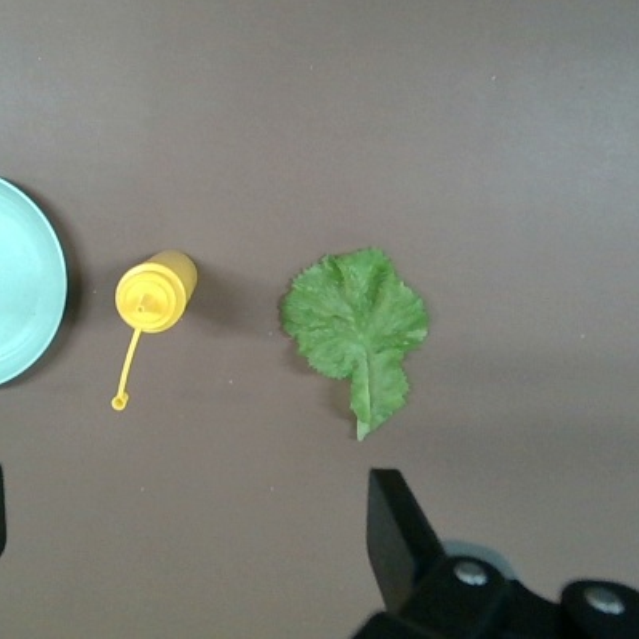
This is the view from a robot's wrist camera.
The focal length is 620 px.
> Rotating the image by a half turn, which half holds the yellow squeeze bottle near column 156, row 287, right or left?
Right.
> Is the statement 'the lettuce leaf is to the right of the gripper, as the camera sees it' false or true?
True.
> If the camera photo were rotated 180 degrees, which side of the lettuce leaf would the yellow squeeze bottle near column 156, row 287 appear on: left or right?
Right.
